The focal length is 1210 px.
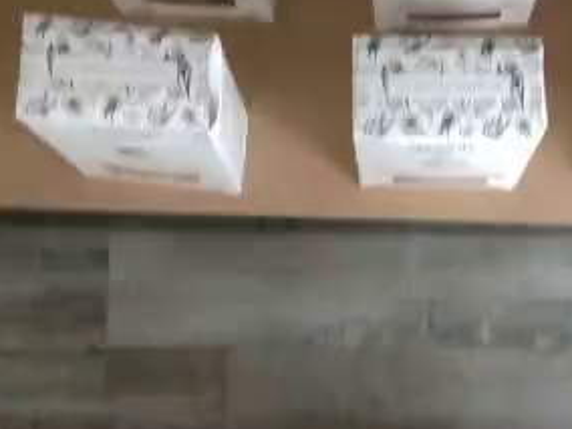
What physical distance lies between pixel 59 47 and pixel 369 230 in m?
0.330

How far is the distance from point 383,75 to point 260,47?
0.222 metres

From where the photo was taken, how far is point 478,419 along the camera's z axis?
0.976 meters

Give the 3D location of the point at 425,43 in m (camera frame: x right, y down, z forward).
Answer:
(0.088, -0.108, 0.770)

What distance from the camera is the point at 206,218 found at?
3.375 feet

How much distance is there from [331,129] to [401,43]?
0.634 feet

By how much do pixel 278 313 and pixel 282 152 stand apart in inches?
5.55

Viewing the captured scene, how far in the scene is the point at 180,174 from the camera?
902 mm

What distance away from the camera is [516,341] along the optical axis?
98.5cm

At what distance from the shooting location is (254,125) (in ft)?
3.150

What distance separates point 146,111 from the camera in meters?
0.775

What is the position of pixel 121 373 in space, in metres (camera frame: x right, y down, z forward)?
(-0.134, 0.131, 1.011)

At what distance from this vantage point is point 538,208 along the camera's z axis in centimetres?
93.1

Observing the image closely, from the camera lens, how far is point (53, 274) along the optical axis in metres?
1.031

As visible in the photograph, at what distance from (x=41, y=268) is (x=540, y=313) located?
1.362 feet

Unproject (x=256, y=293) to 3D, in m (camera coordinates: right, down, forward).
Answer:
(-0.025, 0.065, 1.014)

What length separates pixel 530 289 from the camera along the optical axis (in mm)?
991
